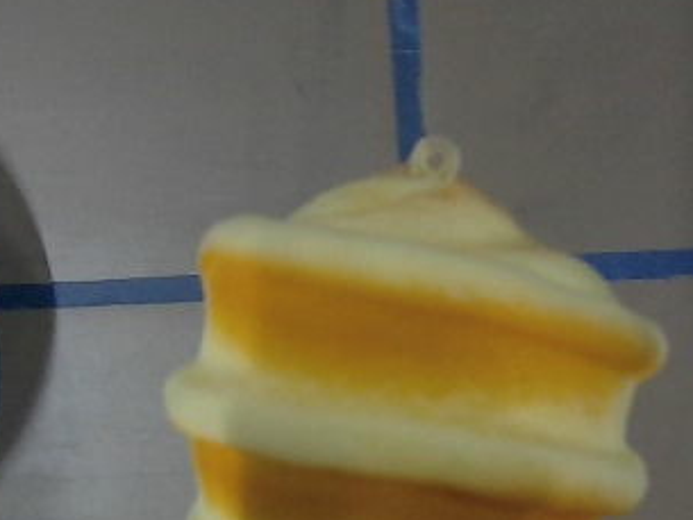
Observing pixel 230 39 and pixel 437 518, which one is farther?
pixel 230 39

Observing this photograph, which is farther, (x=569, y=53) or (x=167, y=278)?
(x=167, y=278)

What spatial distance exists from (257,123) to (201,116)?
20 millimetres

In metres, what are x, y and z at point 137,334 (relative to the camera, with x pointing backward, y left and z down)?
(-0.383, 0.076, 0.027)

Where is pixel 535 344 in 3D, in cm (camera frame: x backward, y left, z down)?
(-12.8, -2.3, 1.0)

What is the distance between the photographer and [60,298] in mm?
381

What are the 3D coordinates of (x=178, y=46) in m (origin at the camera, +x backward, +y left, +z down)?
(-0.356, 0.057, -0.072)

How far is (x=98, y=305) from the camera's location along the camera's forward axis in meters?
0.381

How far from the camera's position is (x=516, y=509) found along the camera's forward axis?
127mm

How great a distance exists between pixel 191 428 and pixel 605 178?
256mm

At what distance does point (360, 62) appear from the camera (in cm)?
35.3

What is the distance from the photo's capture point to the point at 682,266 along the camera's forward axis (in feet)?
1.190

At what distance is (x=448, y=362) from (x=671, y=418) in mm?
274

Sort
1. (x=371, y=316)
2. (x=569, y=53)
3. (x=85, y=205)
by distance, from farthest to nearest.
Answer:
(x=85, y=205), (x=569, y=53), (x=371, y=316)

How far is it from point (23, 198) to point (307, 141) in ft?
0.341

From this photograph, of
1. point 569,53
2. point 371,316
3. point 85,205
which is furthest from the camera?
point 85,205

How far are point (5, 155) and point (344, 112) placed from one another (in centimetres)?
12.1

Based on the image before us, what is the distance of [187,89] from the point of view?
35.9 centimetres

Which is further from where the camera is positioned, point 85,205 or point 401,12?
point 85,205

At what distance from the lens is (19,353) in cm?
38.8

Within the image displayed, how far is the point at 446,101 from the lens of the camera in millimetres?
354

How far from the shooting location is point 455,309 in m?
0.125
